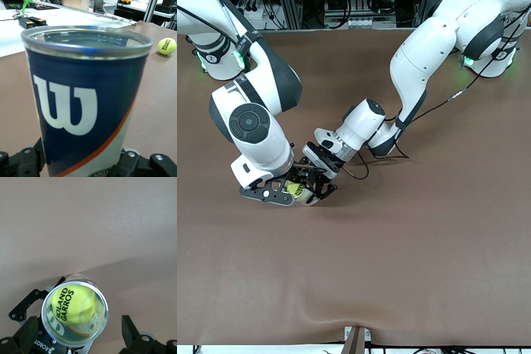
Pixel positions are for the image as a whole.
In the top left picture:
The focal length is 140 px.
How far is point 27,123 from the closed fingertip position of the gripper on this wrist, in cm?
15.4

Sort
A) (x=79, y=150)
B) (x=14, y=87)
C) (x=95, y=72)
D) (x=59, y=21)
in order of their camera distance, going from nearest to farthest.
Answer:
(x=95, y=72), (x=79, y=150), (x=14, y=87), (x=59, y=21)

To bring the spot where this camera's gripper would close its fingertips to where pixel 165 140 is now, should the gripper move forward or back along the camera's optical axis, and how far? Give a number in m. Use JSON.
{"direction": "forward", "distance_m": 0.109}

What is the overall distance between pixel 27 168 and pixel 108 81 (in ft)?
0.238

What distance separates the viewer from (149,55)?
1.918 feet

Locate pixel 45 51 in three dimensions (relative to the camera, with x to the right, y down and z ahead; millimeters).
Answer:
(-21, -18, 68)

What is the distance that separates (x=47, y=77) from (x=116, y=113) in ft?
0.143

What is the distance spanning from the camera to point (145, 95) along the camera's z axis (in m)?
0.376

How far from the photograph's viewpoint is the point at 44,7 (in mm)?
1074

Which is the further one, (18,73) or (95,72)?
(18,73)

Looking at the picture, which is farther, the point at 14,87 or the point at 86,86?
the point at 14,87

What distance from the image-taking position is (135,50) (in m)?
0.069

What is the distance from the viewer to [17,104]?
1.016 feet

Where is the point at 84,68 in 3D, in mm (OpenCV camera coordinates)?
(-2, -9, 68)

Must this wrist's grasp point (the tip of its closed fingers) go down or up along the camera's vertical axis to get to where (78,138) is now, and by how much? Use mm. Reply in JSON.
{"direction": "up", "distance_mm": 33}

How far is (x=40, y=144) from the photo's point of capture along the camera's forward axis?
0.425 feet

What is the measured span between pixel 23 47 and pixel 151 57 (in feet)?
1.628

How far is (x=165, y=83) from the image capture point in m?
0.431

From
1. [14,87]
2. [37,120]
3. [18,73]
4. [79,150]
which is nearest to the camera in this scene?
[79,150]

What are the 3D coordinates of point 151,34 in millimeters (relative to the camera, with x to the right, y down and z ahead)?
(363, -313, 820)

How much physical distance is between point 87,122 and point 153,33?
0.903 m

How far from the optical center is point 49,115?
8.7 cm

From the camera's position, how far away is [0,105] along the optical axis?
0.995 ft

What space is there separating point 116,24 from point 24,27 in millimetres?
542

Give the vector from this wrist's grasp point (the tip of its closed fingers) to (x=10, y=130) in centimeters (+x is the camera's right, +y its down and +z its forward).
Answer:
(-13.2, 1.3, 9.4)

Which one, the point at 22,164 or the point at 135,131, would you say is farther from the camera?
the point at 135,131

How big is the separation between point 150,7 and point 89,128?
1.284 metres
